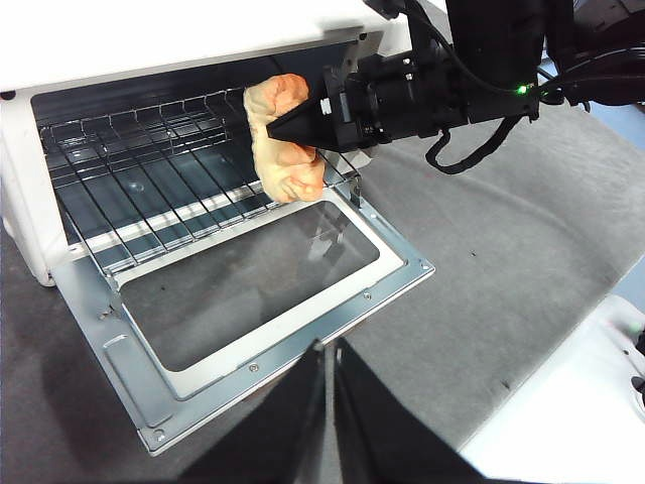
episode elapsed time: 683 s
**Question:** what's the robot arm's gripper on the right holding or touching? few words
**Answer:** a tan and orange bread-like item

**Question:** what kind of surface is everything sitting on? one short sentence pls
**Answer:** Everything is on a plain dark grey surface.

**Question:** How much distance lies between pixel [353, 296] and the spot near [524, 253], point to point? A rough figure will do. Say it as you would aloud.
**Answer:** Two hundred seventy-one millimetres.

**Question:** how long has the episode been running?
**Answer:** 683 s

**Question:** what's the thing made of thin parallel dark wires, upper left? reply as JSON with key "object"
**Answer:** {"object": "wire rack"}

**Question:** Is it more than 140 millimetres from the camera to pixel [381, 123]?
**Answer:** Yes.

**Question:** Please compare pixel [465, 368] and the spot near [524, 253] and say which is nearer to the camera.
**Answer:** Pixel [465, 368].

